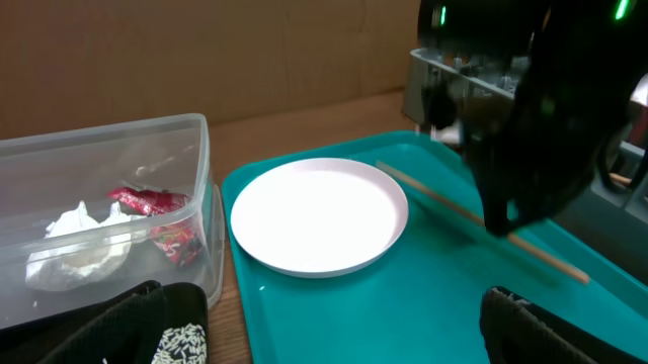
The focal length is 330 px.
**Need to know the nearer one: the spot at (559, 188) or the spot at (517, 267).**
the spot at (559, 188)

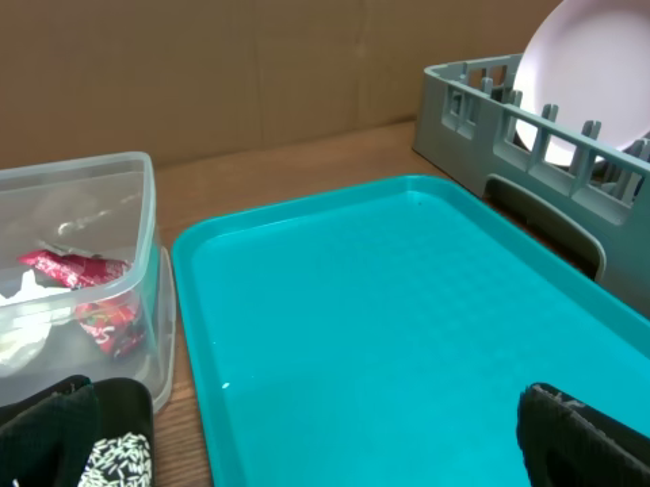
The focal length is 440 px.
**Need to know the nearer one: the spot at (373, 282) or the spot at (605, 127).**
the spot at (373, 282)

